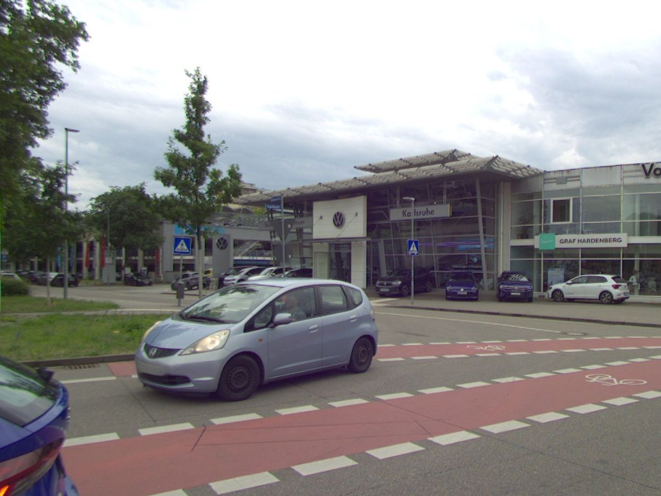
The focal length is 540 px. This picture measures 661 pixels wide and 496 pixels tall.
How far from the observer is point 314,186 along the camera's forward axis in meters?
38.7

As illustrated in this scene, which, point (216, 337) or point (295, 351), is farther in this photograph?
point (295, 351)

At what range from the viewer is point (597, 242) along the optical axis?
94.3 ft

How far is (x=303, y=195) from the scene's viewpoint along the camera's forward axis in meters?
41.5

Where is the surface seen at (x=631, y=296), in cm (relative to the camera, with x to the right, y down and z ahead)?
(1634, 251, 2780)

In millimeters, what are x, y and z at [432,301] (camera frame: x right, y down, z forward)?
(5356, 2662, 27707)

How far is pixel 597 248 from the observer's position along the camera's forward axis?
98.5ft

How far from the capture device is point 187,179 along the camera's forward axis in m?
14.2

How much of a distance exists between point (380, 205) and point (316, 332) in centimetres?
3045

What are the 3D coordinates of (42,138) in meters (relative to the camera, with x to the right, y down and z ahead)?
(-13.61, -4.99, 27.26)

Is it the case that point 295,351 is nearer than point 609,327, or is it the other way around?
point 295,351

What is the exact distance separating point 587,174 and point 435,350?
23042mm

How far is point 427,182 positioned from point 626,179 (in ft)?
37.7

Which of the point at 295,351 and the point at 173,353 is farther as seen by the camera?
the point at 295,351

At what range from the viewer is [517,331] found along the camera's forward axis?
1451cm

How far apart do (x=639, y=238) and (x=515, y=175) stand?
7.68 metres

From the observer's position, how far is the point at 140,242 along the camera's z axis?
62.2 meters

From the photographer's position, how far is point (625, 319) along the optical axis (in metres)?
18.2

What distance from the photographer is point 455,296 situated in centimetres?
2792

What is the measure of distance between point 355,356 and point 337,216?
30438mm

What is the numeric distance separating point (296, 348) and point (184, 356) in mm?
1510

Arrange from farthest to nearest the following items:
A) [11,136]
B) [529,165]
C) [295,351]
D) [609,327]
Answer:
1. [529,165]
2. [11,136]
3. [609,327]
4. [295,351]

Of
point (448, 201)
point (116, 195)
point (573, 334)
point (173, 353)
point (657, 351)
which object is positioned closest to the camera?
point (173, 353)
